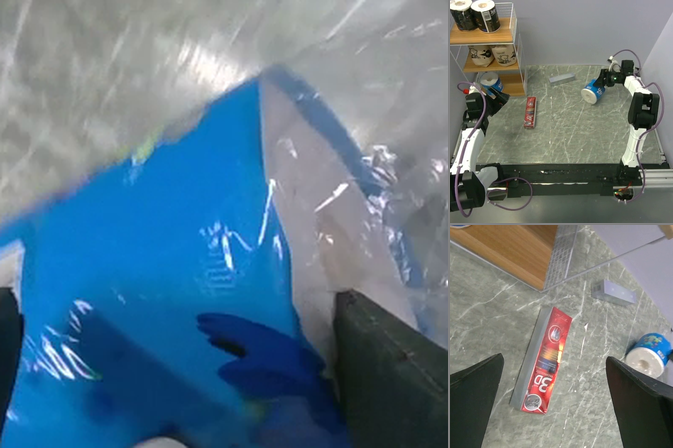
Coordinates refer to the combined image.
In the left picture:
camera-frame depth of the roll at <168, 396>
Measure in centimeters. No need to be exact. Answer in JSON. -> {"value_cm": 14}
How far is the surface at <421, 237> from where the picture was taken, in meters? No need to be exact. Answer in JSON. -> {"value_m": 0.22}
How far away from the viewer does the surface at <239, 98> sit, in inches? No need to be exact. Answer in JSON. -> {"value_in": 6}
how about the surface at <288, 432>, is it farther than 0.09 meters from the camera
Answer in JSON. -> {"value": true}
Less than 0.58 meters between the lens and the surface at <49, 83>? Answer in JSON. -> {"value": true}
